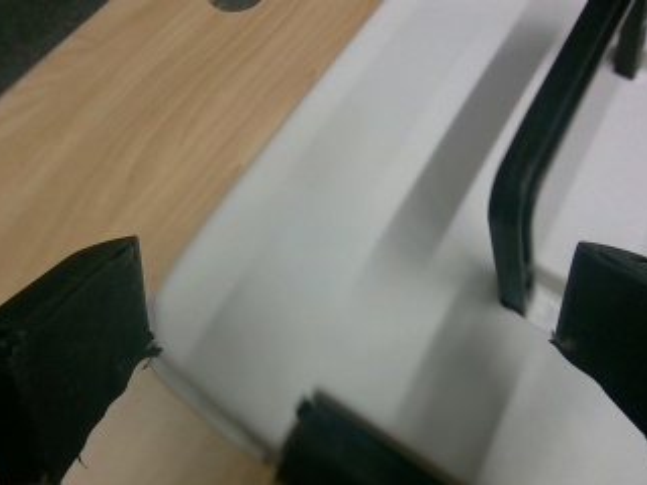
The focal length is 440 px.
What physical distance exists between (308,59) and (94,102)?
16.6cm

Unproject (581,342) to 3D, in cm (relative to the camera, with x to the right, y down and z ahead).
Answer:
(5.1, 2.0, 8.7)

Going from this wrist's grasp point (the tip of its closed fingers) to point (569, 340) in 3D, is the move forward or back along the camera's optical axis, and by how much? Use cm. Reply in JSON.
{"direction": "back", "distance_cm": 2.4}

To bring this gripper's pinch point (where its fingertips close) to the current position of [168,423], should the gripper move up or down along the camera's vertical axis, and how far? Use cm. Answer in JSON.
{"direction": "down", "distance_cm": 9.3}

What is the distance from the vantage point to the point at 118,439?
0.775ft

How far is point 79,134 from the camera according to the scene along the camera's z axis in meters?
0.315

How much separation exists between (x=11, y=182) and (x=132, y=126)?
0.092 metres

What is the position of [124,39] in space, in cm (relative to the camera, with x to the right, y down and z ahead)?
(-16.2, -16.5, 35.0)

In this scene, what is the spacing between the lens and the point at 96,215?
29.0 centimetres

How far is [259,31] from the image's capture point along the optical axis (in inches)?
13.87

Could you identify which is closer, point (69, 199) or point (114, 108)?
point (69, 199)

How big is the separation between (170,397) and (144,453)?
31 millimetres

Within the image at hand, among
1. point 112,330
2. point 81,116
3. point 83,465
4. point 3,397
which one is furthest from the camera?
point 81,116

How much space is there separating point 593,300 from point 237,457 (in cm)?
20.7

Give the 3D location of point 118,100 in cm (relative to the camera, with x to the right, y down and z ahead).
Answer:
(-15.5, -10.8, 32.6)

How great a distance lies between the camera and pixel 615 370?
80 mm

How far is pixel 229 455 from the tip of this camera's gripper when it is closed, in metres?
0.171

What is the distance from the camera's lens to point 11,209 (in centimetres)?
29.2

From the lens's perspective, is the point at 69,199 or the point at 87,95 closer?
the point at 69,199

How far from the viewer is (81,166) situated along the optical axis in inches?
11.97

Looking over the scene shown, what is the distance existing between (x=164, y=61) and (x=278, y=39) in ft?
0.298

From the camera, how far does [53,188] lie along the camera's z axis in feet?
0.976

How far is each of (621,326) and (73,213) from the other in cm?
30.8

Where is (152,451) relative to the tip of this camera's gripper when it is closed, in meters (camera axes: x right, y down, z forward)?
(-0.099, 0.106, 0.120)

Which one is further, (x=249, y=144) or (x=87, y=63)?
(x=87, y=63)

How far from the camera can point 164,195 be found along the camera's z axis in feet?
0.969

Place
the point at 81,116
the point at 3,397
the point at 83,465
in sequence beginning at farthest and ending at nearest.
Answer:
the point at 81,116
the point at 83,465
the point at 3,397
